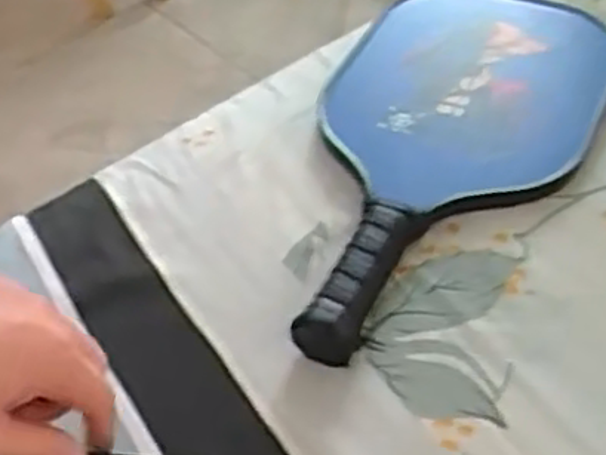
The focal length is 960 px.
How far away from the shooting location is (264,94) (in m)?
0.767

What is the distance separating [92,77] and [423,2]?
0.834m

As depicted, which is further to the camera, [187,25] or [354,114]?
[187,25]

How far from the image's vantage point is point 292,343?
57.2cm

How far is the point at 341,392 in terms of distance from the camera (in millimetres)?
548

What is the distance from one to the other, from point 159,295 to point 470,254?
0.661 ft

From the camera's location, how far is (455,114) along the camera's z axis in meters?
0.693

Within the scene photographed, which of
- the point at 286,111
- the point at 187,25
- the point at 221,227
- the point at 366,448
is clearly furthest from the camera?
the point at 187,25

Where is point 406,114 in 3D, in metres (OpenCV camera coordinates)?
(0.075, -0.082, 0.693)

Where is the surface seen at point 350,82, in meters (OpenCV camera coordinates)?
(0.037, -0.114, 0.748)

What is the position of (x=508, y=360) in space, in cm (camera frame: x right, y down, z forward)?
(12.0, 7.8, 55.3)

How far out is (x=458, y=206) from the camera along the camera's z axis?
0.629 metres

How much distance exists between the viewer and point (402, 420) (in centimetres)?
53.0

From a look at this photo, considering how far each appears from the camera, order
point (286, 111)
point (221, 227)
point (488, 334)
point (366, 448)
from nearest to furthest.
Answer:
point (366, 448) < point (488, 334) < point (221, 227) < point (286, 111)

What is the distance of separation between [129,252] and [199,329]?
0.084 m

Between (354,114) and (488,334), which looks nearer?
(488,334)

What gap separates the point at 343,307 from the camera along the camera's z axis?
1.826 ft

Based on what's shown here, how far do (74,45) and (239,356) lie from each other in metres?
1.119

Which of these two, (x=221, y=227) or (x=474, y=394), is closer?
(x=474, y=394)

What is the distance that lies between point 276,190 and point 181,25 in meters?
0.990

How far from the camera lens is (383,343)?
1.871 feet

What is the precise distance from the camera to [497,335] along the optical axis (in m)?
0.567

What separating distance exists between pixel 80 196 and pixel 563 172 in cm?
33.8
